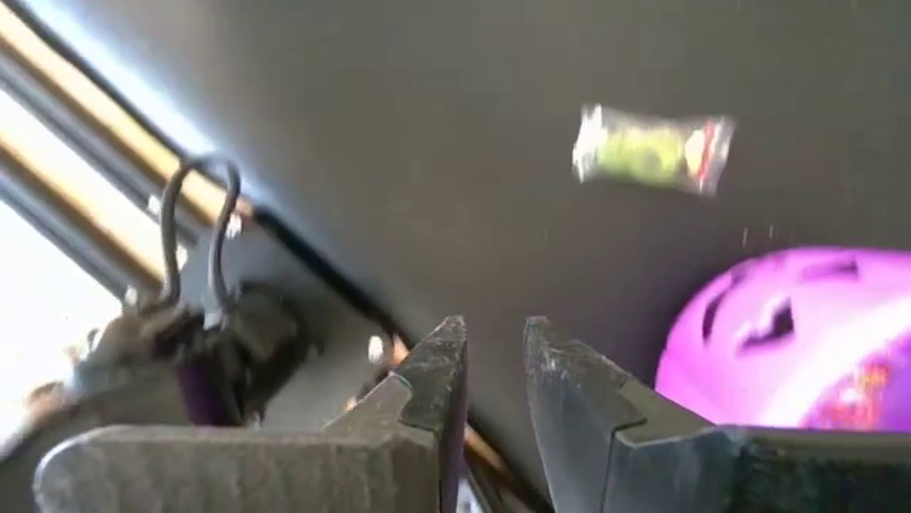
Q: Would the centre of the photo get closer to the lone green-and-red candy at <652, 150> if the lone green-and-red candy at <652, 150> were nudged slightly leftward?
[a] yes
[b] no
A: a
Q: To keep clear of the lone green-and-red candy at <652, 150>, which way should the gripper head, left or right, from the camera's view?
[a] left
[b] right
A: a
